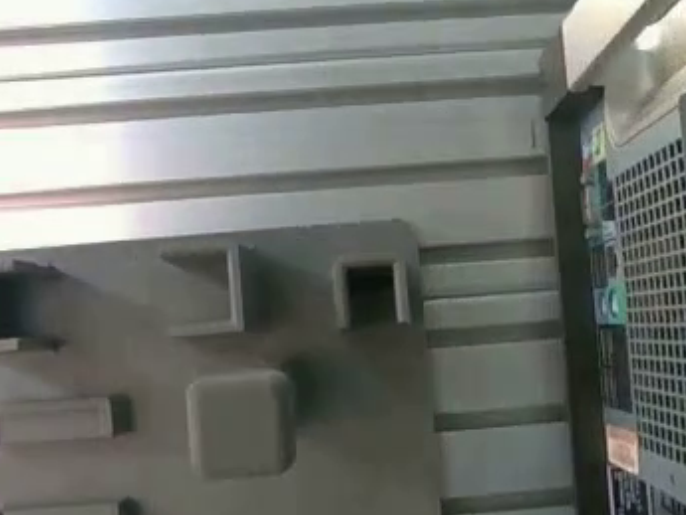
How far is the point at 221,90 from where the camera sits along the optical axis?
15.03 inches

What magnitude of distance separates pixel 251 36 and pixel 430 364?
178 millimetres

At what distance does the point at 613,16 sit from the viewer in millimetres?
264

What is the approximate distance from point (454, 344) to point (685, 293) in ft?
0.435

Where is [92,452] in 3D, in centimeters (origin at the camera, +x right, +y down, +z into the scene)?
(-11.3, 8.9, 36.1)

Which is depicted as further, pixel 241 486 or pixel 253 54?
pixel 253 54

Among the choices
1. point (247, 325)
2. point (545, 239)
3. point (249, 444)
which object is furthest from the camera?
point (545, 239)

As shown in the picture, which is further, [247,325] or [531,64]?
[531,64]

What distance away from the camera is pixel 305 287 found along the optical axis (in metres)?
0.366

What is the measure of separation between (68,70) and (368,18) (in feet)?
0.478

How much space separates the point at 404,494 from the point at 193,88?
0.706 ft

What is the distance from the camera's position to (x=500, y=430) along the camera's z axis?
1.199 ft

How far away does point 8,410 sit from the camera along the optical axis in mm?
353

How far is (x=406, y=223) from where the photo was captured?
1.212ft

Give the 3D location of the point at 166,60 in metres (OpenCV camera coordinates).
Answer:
(-0.084, -0.094, 0.384)

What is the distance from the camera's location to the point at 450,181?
376 millimetres

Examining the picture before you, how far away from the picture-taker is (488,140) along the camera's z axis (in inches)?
14.85

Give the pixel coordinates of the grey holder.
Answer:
(253, 490)
